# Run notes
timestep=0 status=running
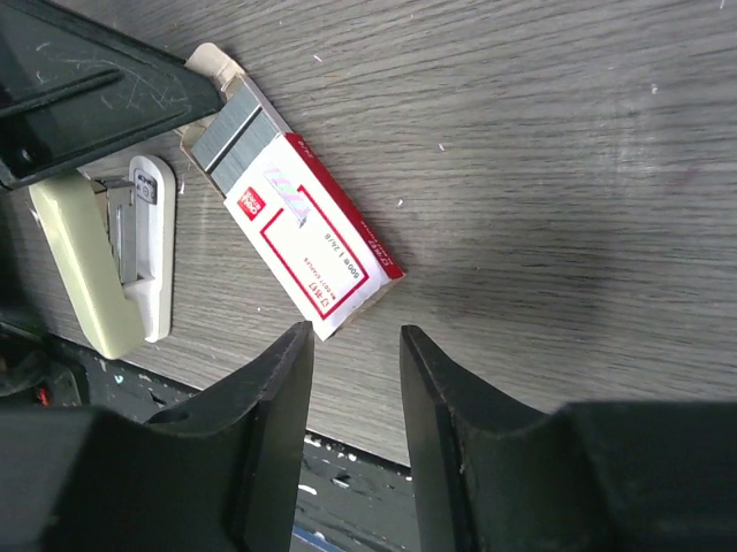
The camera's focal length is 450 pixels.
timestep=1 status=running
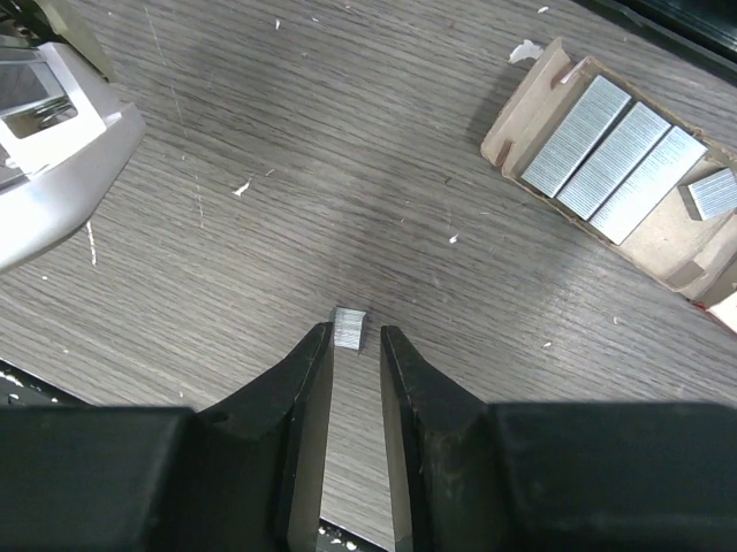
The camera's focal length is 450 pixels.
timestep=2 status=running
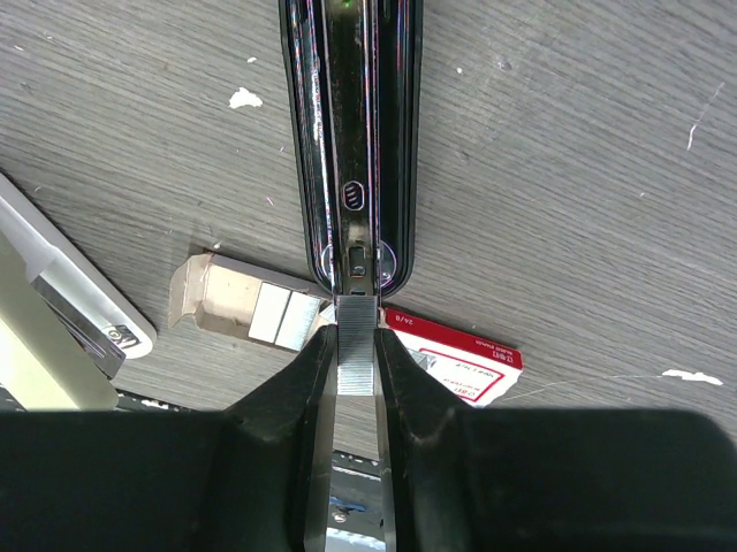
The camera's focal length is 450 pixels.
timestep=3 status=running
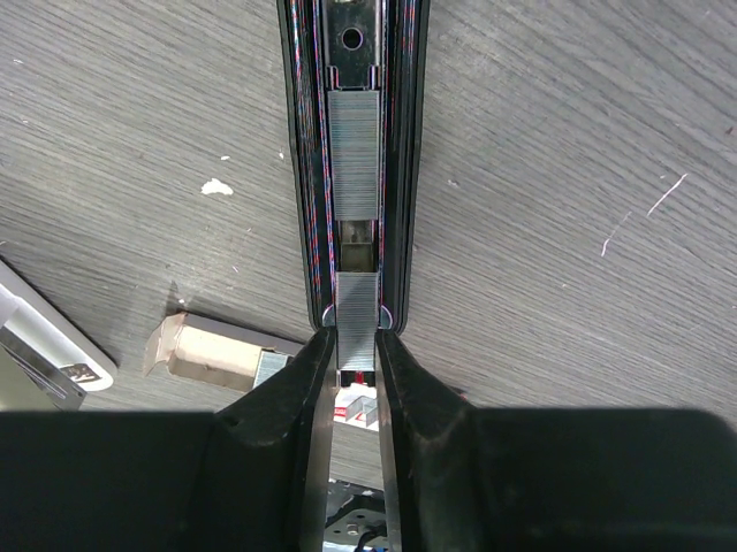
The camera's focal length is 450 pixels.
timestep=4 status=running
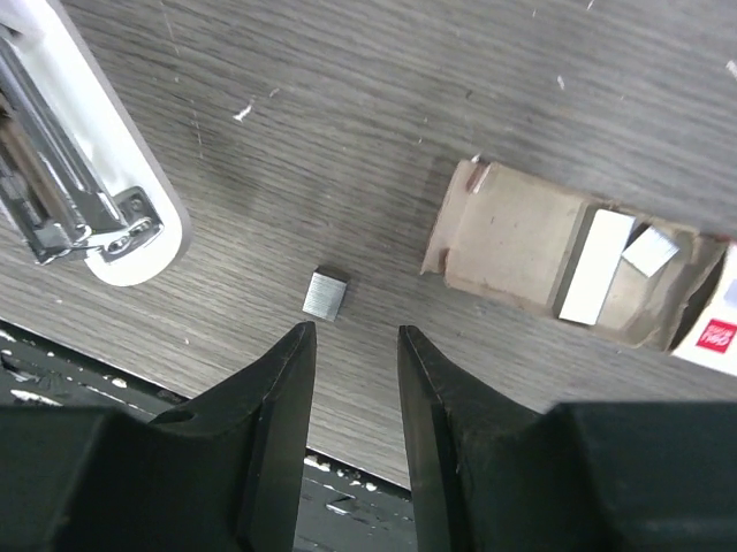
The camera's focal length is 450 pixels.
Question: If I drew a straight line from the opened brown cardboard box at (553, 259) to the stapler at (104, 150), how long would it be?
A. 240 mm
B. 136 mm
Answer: B

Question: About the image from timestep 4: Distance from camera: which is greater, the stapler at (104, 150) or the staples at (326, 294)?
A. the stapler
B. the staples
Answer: B

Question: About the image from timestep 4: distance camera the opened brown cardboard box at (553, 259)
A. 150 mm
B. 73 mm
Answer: A

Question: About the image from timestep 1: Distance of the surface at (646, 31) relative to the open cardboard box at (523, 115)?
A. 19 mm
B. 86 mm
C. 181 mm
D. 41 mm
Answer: D

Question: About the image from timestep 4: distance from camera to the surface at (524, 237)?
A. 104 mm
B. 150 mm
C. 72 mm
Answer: B

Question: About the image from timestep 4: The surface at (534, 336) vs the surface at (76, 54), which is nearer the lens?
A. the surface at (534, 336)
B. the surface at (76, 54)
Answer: B

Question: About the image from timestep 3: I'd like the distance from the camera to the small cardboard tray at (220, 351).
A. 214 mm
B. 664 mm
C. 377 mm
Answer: A

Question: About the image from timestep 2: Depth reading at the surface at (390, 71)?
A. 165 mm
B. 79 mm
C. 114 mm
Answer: C

